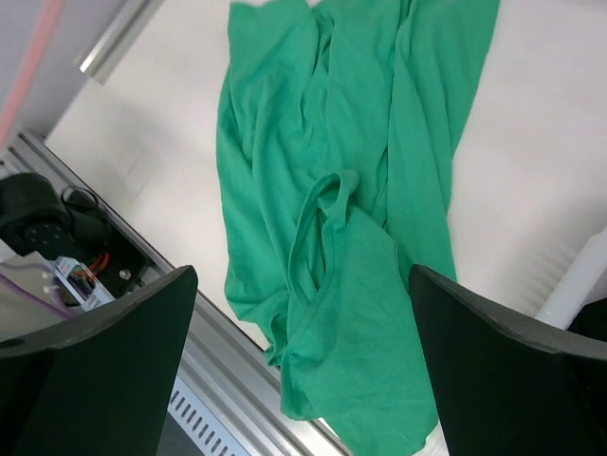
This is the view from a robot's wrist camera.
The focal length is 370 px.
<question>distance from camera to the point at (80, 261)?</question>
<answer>503 millimeters</answer>
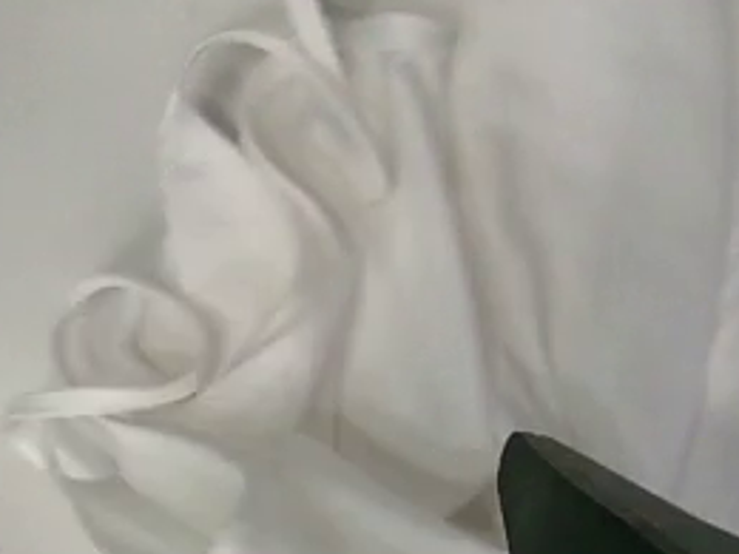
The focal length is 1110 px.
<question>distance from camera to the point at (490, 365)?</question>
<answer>306 millimeters</answer>
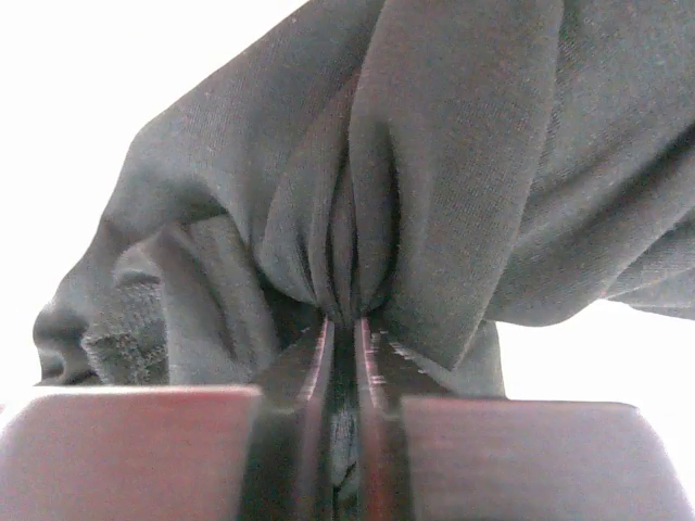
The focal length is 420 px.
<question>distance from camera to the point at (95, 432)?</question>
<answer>33 millimeters</answer>
